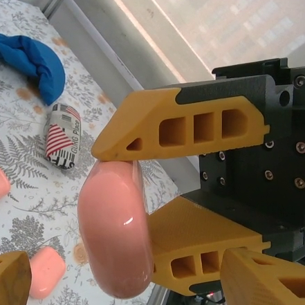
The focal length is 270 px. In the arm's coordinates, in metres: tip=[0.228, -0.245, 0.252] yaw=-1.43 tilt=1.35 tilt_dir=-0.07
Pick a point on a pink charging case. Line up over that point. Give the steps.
Pink charging case: pixel (113, 231)
Going straight down, the gripper lands at: (125, 263)
Gap right in the image ≈ -0.017 m
Gap up in the image ≈ -0.002 m
Image right, in the arm's axes = (cos(yaw), sin(yaw)) = (cos(-1.43), sin(-1.43)) = (0.140, -0.990)
Image up, in the arm's axes = (-sin(yaw), cos(yaw)) = (0.990, 0.140)
Move = gap right · image right + gap up · image up = -0.017 · (0.140, -0.990) + (-0.002) · (0.990, 0.140) = (-0.004, 0.017) m
Goal = tip + move = (0.228, -0.245) + (-0.004, 0.017) = (0.224, -0.228) m
Distance to move = √((-0.004)² + 0.017²) = 0.017 m
Lined up before the move (within 0.02 m)? 0.017 < 0.02, so yes
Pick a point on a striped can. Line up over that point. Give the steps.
Striped can: pixel (62, 137)
Going straight down, the gripper lands at: (125, 263)
Gap right in the image ≈ 0.058 m, ignoring height (the point only appears left of the landing spot because of the viewpoint)
Gap up in the image ≈ 0.330 m
Image right, in the arm's axes = (cos(yaw), sin(yaw)) = (cos(-1.43), sin(-1.43)) = (0.140, -0.990)
Image up, in the arm's axes = (-sin(yaw), cos(yaw)) = (0.990, 0.140)
Move = gap right · image right + gap up · image up = 0.058 · (0.140, -0.990) + 0.330 · (0.990, 0.140) = (0.335, -0.011) m
Goal = tip + move = (0.228, -0.245) + (0.335, -0.011) = (0.563, -0.256) m
Distance to move = √(0.335² + (-0.011)²) = 0.335 m
Lined up before the move (within 0.02 m)? 0.335 ≥ 0.02, so no
